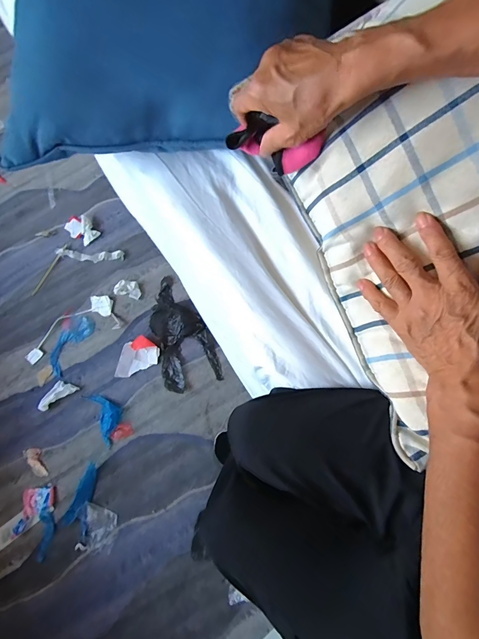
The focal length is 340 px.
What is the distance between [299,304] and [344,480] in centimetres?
21.7

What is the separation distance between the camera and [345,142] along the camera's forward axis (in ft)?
1.07

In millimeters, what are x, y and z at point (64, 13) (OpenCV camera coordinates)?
(-220, -386, 429)

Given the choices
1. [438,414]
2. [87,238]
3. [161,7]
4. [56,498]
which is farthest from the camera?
[87,238]

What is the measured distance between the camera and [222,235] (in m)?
0.48

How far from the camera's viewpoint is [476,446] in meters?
0.26

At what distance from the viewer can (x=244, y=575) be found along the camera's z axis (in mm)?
432

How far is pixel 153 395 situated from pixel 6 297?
0.51 m

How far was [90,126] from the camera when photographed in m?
0.46

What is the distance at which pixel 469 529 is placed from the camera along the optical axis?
0.23m

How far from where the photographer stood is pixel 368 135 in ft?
1.04

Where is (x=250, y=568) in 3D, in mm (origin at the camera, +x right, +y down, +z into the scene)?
(14, 316, 432)

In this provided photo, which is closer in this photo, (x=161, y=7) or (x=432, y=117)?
(x=432, y=117)

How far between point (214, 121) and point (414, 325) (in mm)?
346

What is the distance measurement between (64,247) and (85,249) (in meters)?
0.06

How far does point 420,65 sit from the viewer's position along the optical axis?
251mm

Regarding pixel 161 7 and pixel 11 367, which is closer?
pixel 161 7

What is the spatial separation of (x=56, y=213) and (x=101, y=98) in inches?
27.55

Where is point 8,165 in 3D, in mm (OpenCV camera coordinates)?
(-331, -221, 487)

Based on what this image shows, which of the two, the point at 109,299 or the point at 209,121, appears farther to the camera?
the point at 109,299

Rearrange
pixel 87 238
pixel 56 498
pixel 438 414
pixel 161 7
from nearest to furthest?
pixel 438 414 < pixel 161 7 < pixel 56 498 < pixel 87 238

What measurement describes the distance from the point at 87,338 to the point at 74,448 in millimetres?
294

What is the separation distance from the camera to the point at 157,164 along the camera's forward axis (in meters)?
0.51
